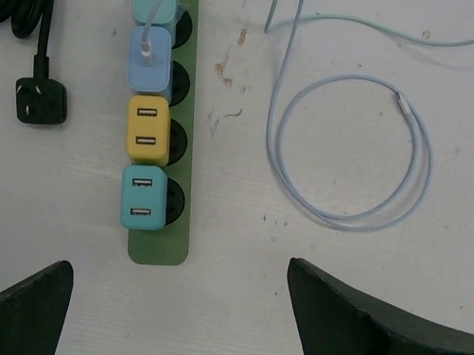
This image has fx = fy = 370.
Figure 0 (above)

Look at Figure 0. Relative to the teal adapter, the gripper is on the right.
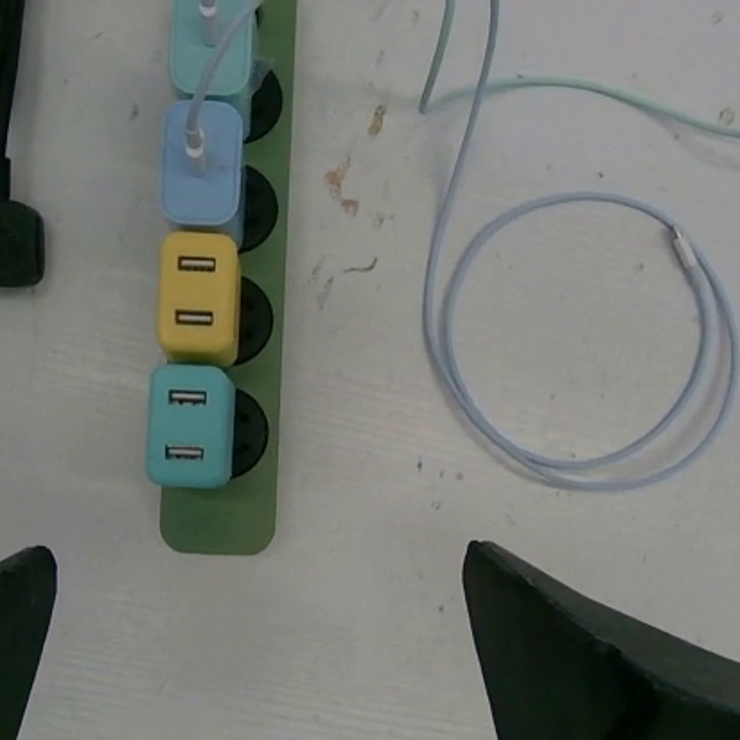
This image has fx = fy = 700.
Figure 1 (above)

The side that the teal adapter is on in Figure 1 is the left.
